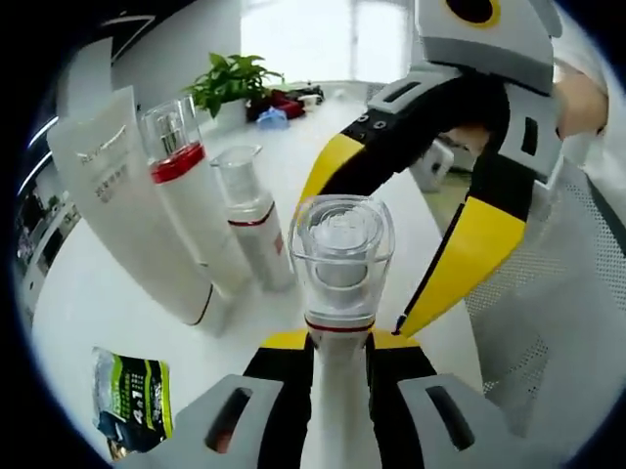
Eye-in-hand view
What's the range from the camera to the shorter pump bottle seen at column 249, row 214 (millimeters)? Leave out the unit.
115
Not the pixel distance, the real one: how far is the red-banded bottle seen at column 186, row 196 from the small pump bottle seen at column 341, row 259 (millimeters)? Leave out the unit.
110
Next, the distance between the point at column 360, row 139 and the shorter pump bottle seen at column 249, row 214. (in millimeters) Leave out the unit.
75
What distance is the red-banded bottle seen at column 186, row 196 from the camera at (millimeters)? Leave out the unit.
104
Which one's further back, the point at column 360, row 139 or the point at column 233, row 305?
point at column 233, row 305
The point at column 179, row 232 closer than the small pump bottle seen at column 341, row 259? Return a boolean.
False
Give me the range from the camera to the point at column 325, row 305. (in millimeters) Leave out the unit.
71
